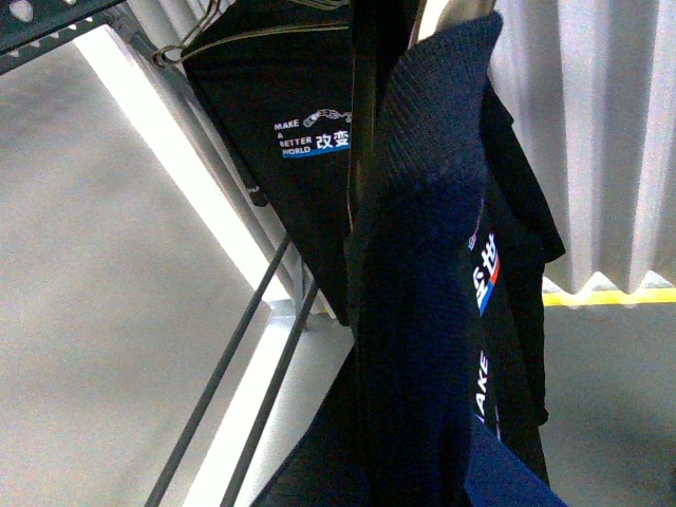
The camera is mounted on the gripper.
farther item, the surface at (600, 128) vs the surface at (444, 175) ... surface at (600, 128)
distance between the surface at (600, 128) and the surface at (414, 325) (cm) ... 120.1
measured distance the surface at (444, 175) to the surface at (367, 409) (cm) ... 3.8
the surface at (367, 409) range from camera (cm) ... 6.8
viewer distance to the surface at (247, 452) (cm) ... 70.4
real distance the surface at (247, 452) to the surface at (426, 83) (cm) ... 74.7
